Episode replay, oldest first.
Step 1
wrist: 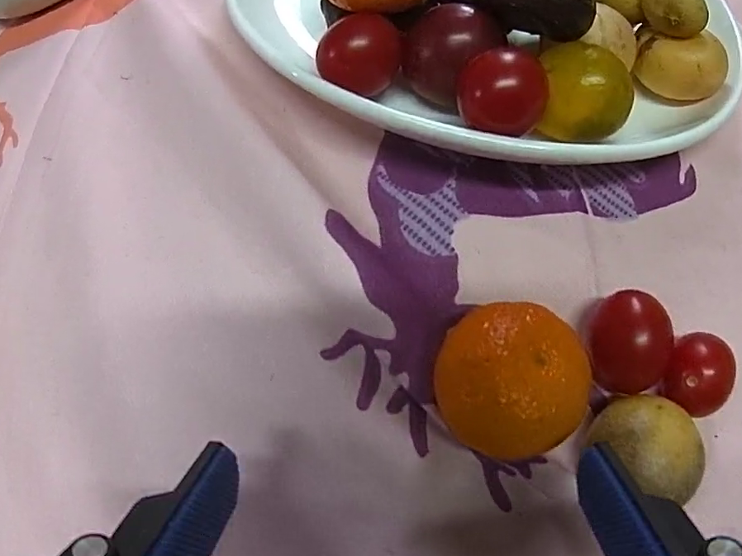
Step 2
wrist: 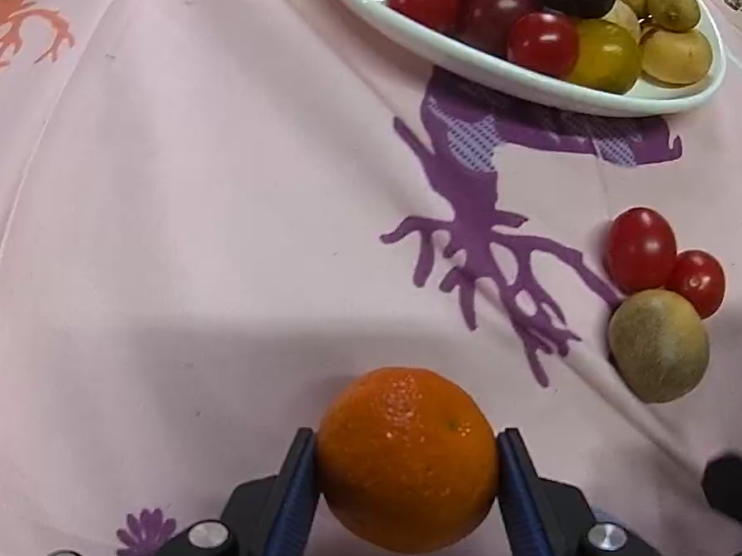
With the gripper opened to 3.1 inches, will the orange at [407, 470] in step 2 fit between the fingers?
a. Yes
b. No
a
